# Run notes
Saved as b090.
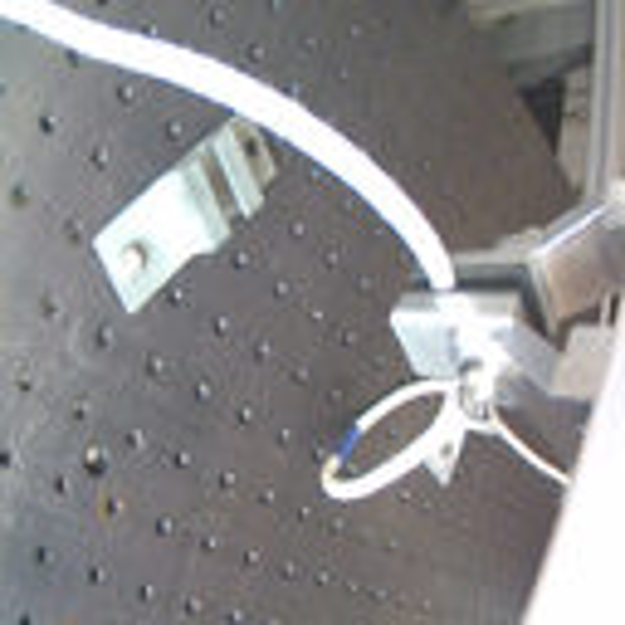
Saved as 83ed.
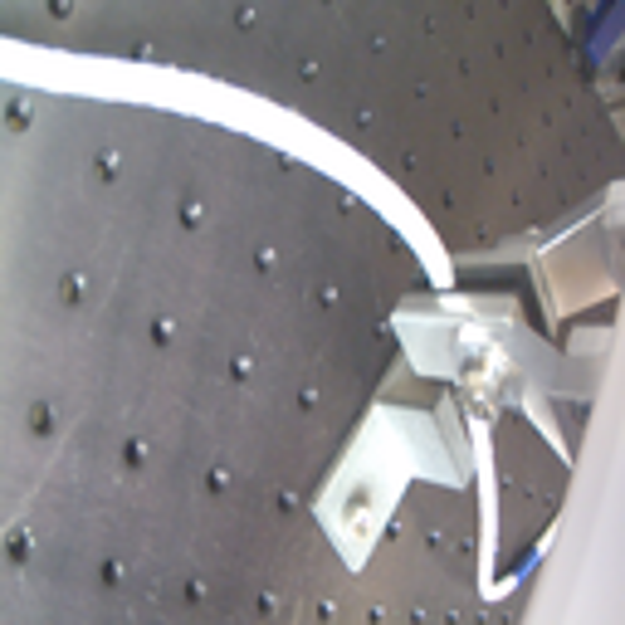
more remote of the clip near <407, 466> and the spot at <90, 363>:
clip near <407, 466>
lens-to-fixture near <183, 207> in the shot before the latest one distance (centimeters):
20.2
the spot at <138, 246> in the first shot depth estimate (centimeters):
20.3
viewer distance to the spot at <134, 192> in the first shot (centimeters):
20.4
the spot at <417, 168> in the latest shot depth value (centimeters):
18.4
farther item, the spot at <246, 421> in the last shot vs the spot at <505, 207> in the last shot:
spot at <505, 207> in the last shot
